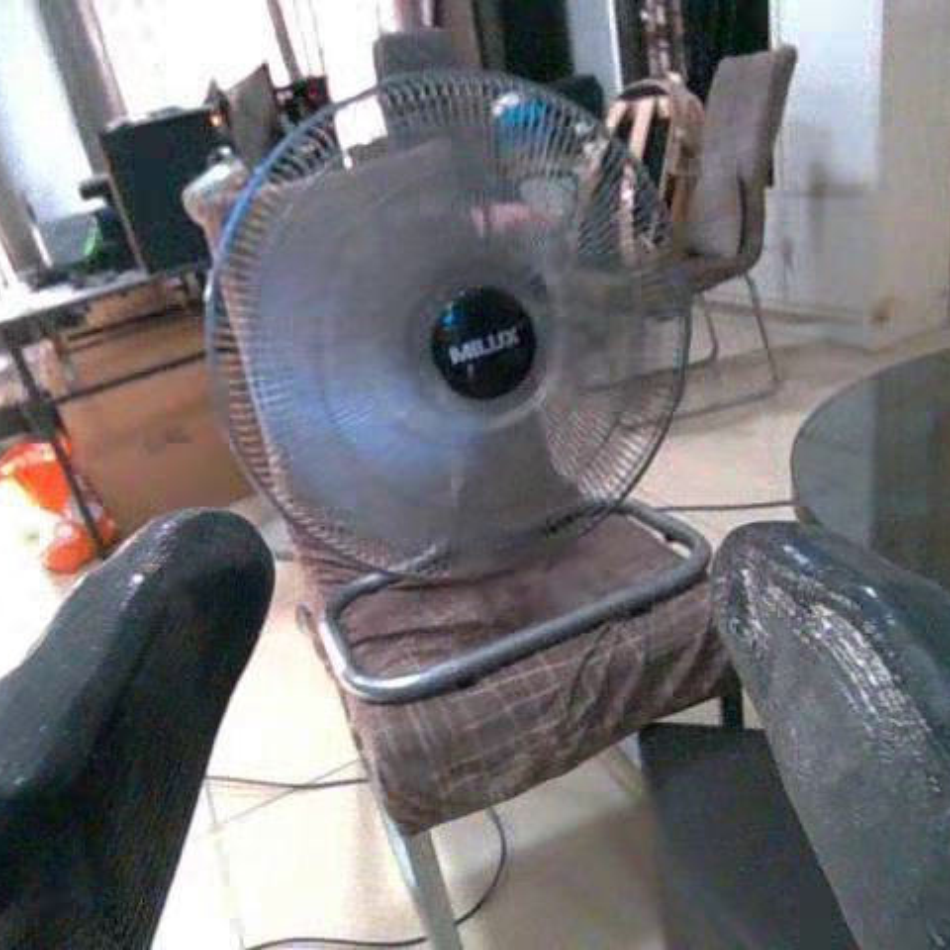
The segment joining the fan and the round black hub has a length of 3.6 cm.
The real width of the round black hub is roughly 9.3 cm.
The fan sits 68.8 cm from the camera.
